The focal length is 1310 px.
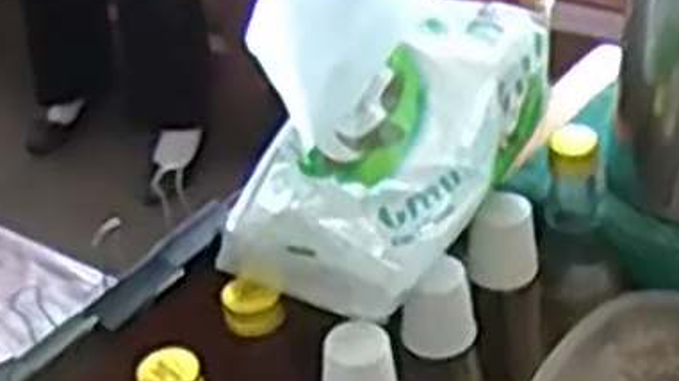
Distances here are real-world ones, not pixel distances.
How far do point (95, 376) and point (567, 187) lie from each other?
27.9 cm

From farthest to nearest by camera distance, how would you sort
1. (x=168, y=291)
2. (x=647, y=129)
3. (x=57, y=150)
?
(x=57, y=150) > (x=647, y=129) > (x=168, y=291)

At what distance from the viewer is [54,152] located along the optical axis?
2.765 metres

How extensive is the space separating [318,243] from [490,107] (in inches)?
4.82

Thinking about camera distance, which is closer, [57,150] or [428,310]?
[428,310]

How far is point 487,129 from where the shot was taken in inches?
25.84

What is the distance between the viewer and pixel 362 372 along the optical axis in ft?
2.027

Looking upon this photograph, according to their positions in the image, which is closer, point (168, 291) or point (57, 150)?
point (168, 291)

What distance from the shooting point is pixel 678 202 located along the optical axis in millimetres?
761

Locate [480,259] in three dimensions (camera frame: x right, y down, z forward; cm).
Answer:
(7.4, 3.6, 68.7)

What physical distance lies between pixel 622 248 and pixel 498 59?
0.150 metres

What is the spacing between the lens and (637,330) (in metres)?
0.763

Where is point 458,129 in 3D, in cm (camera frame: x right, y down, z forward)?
(5.8, -3.0, 64.0)

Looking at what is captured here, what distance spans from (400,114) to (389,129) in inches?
0.41

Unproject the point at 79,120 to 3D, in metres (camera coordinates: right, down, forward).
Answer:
(-0.528, -0.142, 2.758)

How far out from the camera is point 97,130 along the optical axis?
2781mm

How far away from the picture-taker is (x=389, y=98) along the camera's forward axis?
62.6cm

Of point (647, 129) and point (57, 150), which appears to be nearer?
point (647, 129)

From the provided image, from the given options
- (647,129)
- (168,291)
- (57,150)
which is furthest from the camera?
(57,150)

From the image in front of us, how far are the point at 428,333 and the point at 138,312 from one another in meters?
0.142

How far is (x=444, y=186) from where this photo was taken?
0.625m

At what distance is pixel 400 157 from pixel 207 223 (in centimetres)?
12.2

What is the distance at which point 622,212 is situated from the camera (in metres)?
0.759
